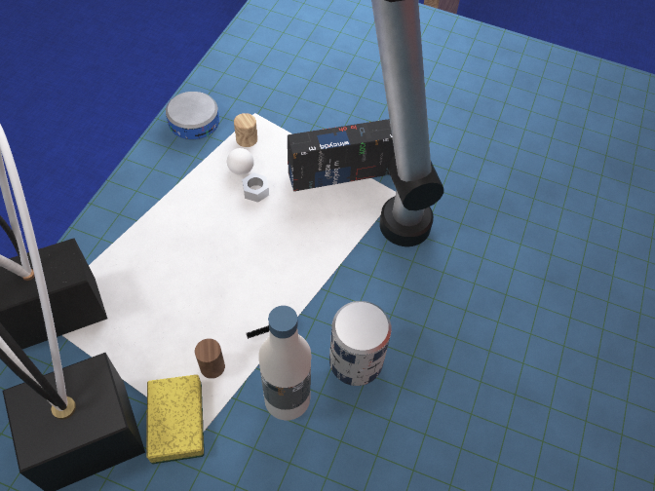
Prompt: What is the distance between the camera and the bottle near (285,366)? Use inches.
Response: 28.8 in

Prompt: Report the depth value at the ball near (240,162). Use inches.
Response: 41.2 in

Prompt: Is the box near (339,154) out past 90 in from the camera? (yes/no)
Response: no

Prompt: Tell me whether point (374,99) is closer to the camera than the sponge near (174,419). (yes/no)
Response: no

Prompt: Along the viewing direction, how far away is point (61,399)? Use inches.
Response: 29.1 in

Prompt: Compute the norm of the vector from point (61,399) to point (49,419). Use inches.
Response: 1.4 in

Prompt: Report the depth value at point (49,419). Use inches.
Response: 29.7 in

